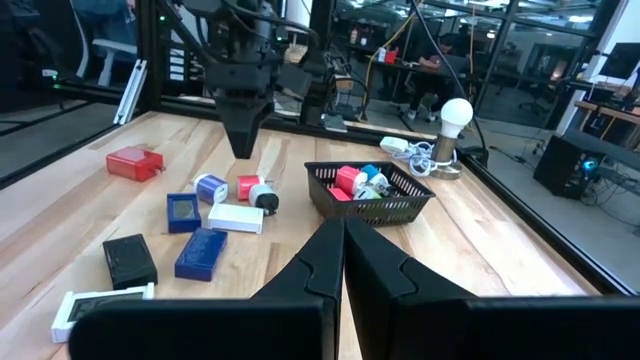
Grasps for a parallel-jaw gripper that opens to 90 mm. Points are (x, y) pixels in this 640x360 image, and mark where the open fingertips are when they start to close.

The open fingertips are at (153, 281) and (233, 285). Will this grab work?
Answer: No

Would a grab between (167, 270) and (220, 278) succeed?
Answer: Yes

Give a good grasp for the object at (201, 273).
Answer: [[175, 252], [231, 261]]

